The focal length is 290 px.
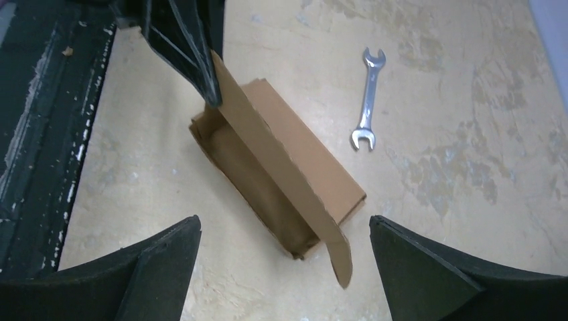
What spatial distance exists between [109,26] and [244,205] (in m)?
0.29

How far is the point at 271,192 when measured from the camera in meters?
0.33

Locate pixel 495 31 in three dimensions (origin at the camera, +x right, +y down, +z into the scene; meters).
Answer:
(0.371, -0.240, 0.516)

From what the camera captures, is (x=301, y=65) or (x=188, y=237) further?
(x=301, y=65)

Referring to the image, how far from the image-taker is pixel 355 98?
1.351 feet

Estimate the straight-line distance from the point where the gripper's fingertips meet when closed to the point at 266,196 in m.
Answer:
0.18

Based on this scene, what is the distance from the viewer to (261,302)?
0.31 metres

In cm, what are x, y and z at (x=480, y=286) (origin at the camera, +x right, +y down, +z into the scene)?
(4.2, 2.7, 6.3)

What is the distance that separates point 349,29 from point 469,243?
351mm

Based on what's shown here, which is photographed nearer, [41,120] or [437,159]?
[41,120]

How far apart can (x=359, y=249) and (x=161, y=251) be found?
0.929ft

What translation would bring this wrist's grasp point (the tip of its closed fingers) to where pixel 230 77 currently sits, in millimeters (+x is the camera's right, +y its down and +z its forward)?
(-45, -95, 83)

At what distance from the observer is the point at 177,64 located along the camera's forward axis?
0.25 meters

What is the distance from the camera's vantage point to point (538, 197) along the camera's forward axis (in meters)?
0.41

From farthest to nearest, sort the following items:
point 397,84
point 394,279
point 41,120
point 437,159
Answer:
point 397,84
point 437,159
point 41,120
point 394,279

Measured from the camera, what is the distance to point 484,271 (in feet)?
0.24

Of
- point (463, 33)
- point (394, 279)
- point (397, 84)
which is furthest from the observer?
point (463, 33)

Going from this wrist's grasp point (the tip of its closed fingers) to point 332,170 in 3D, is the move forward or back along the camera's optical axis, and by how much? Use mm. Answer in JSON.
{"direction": "forward", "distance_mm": 154}

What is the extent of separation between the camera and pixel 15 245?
27.9cm

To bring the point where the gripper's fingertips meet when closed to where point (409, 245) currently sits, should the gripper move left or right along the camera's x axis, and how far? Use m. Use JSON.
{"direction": "right", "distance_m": 0.043}

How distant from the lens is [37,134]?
314 mm

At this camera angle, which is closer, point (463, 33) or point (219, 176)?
point (219, 176)

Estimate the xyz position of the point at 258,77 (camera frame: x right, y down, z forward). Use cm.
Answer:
(-4.1, -11.8, 39.4)

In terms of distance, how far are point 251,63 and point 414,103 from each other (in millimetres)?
243

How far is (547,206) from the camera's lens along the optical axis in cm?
41.3

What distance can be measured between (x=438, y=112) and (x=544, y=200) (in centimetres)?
19.6

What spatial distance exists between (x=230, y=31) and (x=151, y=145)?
0.647ft
